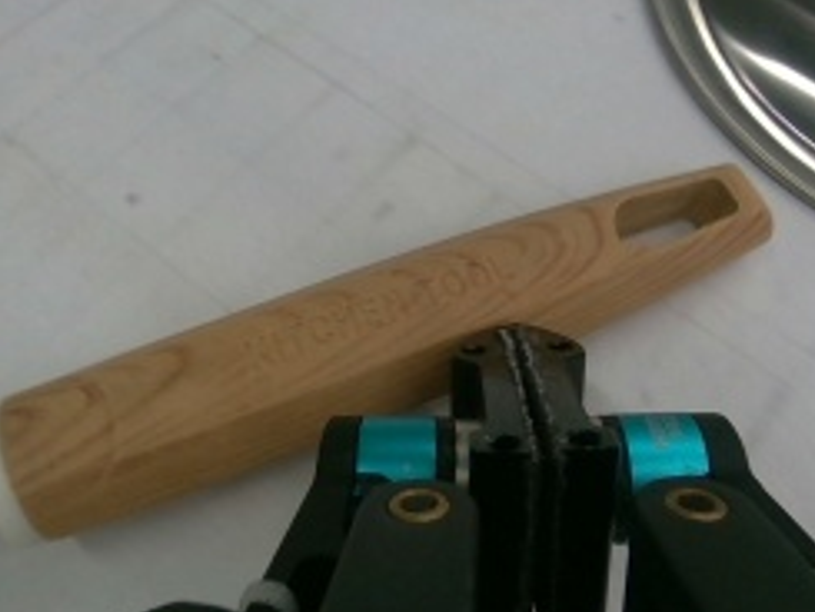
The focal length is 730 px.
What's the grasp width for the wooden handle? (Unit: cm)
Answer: 1.8 cm
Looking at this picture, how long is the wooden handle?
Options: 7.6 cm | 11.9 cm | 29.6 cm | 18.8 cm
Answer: 11.9 cm
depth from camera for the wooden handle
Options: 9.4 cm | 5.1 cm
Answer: 9.4 cm
